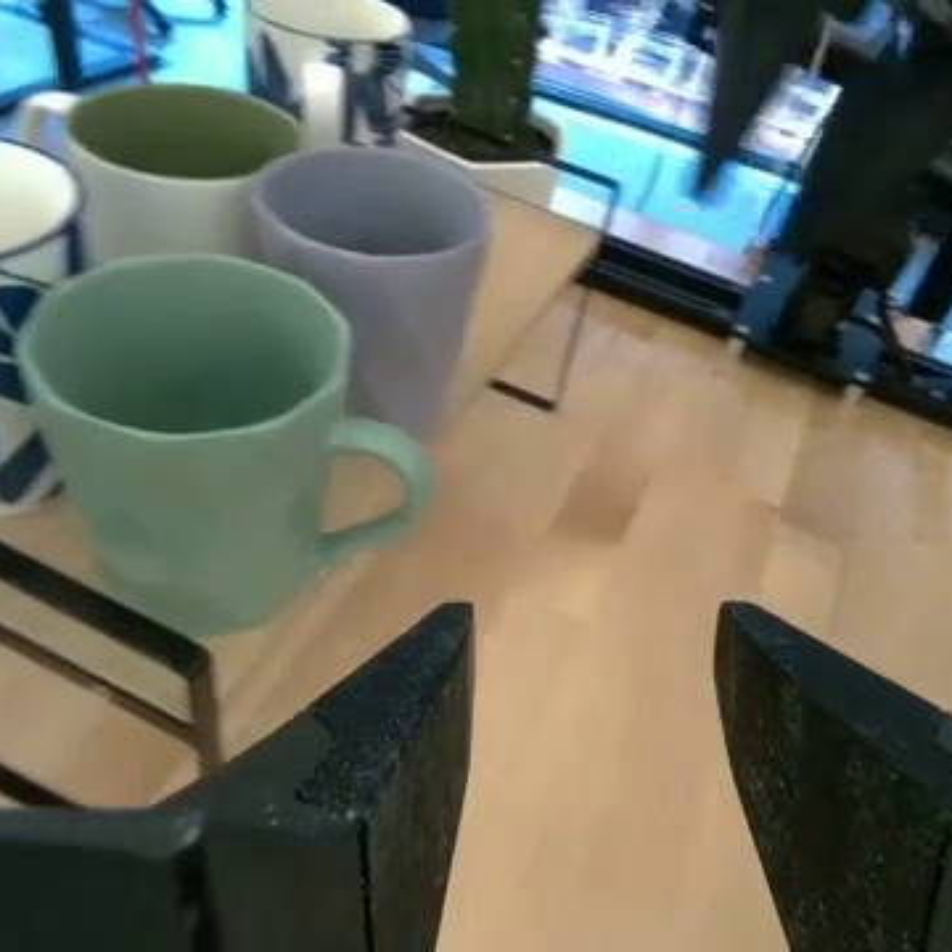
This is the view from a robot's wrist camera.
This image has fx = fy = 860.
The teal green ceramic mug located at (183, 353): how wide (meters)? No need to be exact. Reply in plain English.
The width across the teal green ceramic mug located at (183, 353) works out to 0.09 meters.
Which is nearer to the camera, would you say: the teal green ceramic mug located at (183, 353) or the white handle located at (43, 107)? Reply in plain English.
The nearer to the camera, of the teal green ceramic mug located at (183, 353) and the white handle located at (43, 107), is the teal green ceramic mug.
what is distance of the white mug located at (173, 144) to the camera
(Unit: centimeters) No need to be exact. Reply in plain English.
Measured from the camera, the white mug located at (173, 144) is 37 centimeters away.
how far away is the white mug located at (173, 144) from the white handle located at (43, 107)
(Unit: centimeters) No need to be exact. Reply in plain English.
From the white handle located at (43, 107) to the white mug located at (173, 144) it is 5 centimeters.
